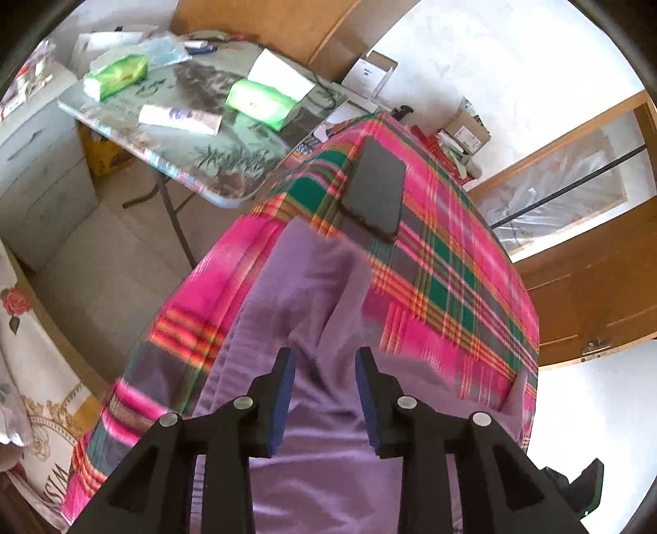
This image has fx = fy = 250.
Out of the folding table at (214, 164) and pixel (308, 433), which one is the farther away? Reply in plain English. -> In this photo, of the folding table at (214, 164) and pixel (308, 433), the more distant one is the folding table at (214, 164).
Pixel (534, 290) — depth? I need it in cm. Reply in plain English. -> The z-distance from the camera to pixel (534, 290) is 130.1 centimeters.
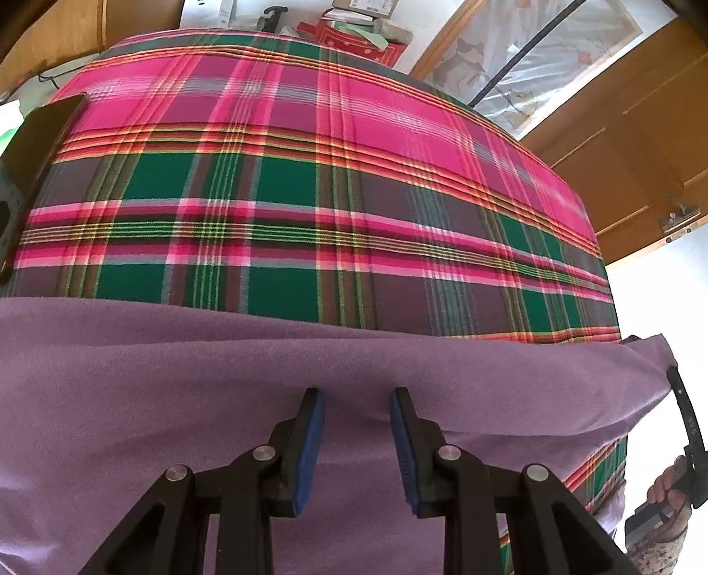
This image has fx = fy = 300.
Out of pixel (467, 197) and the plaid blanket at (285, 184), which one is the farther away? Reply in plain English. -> In this photo, of pixel (467, 197) and the plaid blanket at (285, 184), the more distant one is pixel (467, 197).
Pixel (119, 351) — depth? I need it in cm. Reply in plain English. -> The z-distance from the camera to pixel (119, 351) is 8.9 centimeters.
